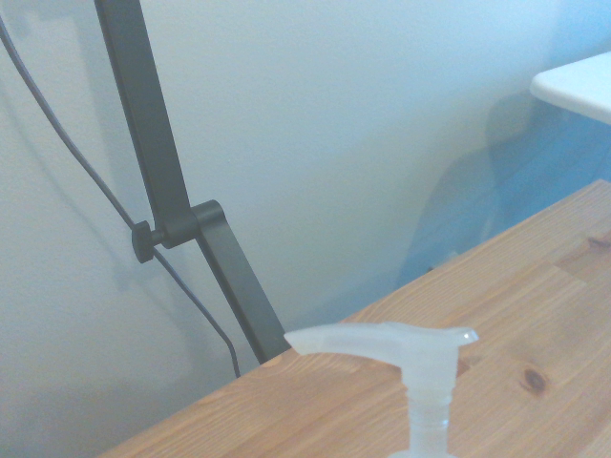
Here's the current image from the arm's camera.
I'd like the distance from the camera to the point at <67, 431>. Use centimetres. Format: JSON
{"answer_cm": 70.2}
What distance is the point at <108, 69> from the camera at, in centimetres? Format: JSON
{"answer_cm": 53.0}
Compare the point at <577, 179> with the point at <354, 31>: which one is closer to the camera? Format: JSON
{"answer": "point at <354, 31>"}
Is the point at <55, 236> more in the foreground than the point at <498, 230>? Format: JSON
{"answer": true}
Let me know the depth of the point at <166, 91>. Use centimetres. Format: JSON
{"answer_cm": 57.4}
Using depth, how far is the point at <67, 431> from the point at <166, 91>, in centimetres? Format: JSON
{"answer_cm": 42.8}
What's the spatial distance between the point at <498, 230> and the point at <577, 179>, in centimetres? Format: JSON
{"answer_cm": 26.8}
